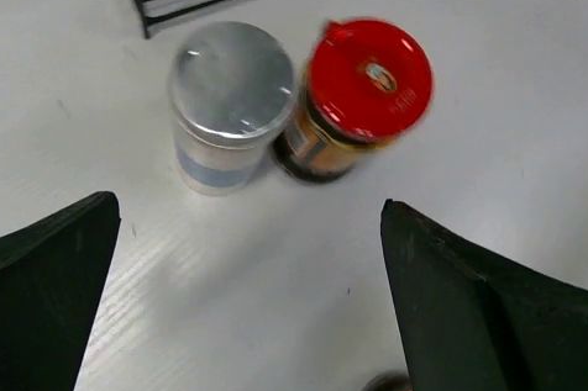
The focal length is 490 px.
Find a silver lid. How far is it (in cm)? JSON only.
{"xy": [232, 74], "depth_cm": 21.6}
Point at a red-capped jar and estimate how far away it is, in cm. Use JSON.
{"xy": [367, 82], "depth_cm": 24.2}
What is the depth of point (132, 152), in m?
0.348
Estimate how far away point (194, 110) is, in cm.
21.1
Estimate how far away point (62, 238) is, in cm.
11.0
